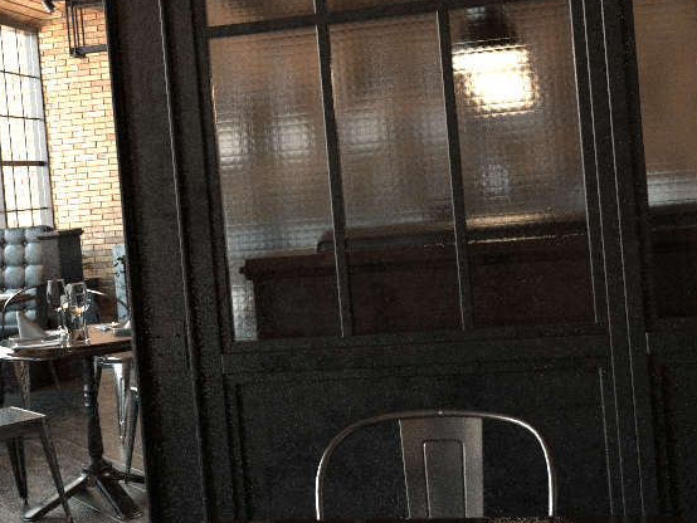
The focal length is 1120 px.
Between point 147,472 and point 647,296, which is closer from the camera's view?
point 647,296

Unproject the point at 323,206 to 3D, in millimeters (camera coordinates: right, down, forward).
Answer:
(-64, -143, 2900)

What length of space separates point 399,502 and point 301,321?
530mm

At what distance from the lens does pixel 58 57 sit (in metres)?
13.1

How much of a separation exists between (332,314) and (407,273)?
22cm

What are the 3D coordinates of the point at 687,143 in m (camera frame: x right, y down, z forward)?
(0.82, -0.29, 2.74)

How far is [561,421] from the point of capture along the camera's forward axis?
2846 mm

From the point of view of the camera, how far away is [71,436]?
21.2 feet

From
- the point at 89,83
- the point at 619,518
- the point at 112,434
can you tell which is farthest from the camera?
the point at 89,83

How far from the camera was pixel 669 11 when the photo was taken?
272 centimetres

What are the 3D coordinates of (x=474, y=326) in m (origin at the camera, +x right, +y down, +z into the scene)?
(0.32, 0.16, 2.86)

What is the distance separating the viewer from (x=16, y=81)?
12657mm

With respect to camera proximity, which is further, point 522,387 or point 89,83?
point 89,83

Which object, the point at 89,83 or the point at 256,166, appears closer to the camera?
the point at 256,166

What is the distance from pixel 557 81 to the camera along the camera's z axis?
2778 millimetres

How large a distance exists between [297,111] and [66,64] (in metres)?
10.9

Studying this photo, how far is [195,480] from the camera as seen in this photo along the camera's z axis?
3015mm

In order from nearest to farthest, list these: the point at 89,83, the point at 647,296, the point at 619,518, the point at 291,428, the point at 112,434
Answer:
the point at 619,518
the point at 647,296
the point at 291,428
the point at 112,434
the point at 89,83

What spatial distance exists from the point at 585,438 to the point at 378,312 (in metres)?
0.60

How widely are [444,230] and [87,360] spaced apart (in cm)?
257

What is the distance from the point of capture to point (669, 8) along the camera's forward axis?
272 cm

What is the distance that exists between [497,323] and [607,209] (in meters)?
0.39

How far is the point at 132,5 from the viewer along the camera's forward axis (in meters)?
2.93
